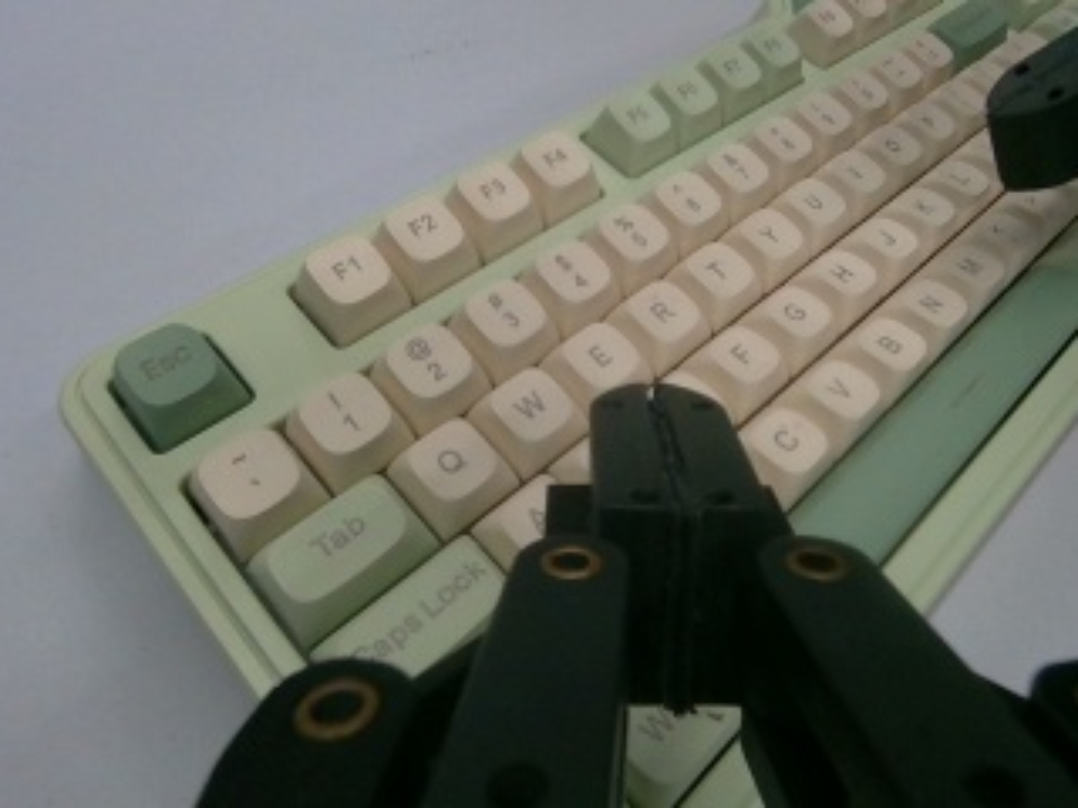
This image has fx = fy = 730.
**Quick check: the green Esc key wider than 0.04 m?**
Nope

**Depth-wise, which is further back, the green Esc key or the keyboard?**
The keyboard

